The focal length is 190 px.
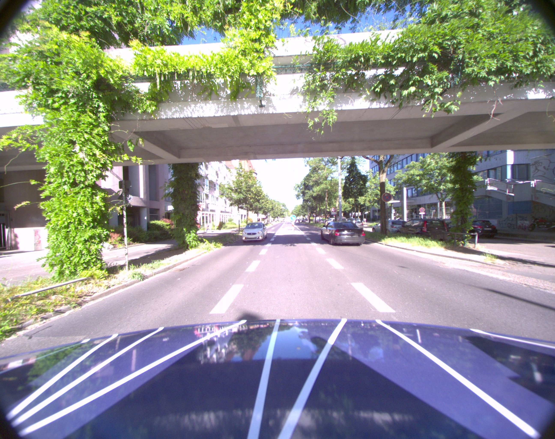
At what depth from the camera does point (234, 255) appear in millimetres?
9990

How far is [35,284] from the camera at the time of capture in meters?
4.74

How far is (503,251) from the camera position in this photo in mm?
9854

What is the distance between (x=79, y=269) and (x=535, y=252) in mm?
18199

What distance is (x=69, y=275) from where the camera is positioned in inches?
184

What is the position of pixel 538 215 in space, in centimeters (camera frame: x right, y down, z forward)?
(2072, -47, 1555)

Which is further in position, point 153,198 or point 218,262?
point 153,198

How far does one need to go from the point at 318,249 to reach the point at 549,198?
15673mm

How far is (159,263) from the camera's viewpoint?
325 inches

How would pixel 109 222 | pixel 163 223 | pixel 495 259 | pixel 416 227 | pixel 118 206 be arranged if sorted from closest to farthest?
pixel 109 222, pixel 118 206, pixel 495 259, pixel 416 227, pixel 163 223

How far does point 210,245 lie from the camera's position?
12.3m

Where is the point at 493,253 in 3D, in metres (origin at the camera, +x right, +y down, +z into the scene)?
(10.37, 1.51, 9.38)

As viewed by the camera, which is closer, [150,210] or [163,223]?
[163,223]

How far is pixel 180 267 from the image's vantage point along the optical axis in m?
7.88

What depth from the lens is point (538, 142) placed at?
8.41 metres

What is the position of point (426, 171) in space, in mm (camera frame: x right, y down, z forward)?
(18001, -6077, 23729)

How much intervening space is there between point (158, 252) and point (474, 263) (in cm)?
1396

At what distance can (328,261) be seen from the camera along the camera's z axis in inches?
309

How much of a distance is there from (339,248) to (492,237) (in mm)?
13823

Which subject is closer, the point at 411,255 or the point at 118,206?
the point at 118,206

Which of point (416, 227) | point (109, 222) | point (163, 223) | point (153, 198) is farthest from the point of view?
point (153, 198)

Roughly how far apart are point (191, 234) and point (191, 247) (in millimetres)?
723

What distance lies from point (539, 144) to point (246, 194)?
18846 mm
